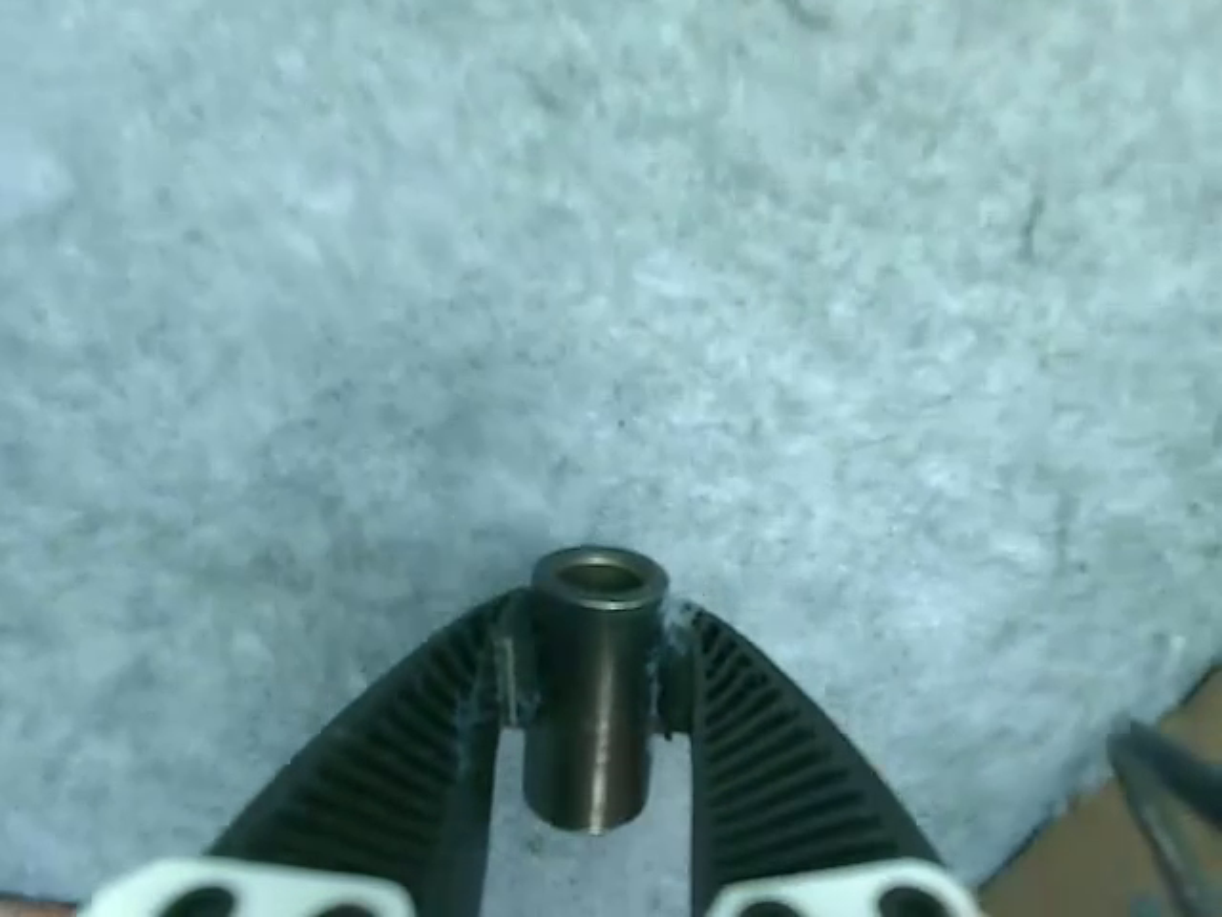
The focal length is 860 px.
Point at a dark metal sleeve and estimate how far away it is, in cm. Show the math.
Location: (596, 597)
Edges: (577, 830), (602, 549)
Span in the image = sqrt((602 - 577)^2 + (830 - 549)^2) = 282 px
Actual span ≈ 4.0 cm
Depth = focal length * actual span / span in the image = 860 * 4.0 / 282 = 12.2 cm
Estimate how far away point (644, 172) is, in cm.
11.2
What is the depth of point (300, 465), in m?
0.129
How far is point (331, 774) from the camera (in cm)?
8.7
